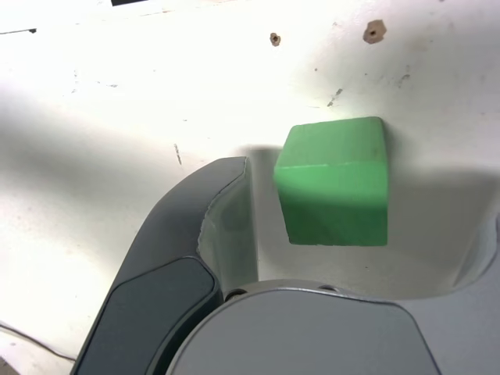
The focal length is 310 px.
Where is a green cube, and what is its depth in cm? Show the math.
Location: (330, 169)
Opposite edges: (275, 181), (387, 181)
Span in the image = 387 − 275 = 112 px
Physical span ≈ 3.8 cm
Distance from the camera = focal length × physical span ÷ span in the image = 310 × 3.8 ÷ 112 = 10.5 cm
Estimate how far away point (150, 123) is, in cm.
16.8
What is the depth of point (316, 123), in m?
0.139
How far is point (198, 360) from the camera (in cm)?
5.2
